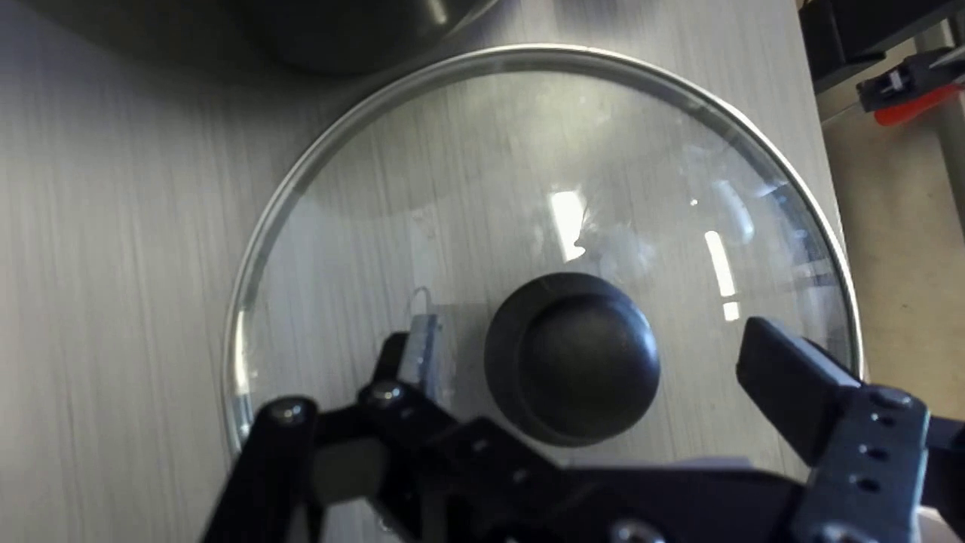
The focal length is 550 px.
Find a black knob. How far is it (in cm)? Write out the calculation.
Location: (571, 344)
Edges: (537, 278), (602, 439)
Size in the image = √((602 - 537)² + (439 - 278)²) = 174 px
Physical size ≈ 5.7 cm
Depth = focal length × physical size / size in the image = 550 × 5.7 / 174 = 18.0 cm
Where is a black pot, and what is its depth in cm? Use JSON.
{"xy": [329, 36], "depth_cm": 21.7}
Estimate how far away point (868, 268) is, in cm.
120.1
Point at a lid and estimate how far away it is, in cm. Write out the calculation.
Location: (544, 208)
Edges: (252, 241), (844, 266)
Size in the image = √((844 - 252)² + (266 - 241)²) = 593 px
Physical size ≈ 24.4 cm
Depth = focal length × physical size / size in the image = 550 × 24.4 / 593 = 22.6 cm
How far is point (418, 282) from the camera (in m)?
0.228
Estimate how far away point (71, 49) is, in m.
0.227
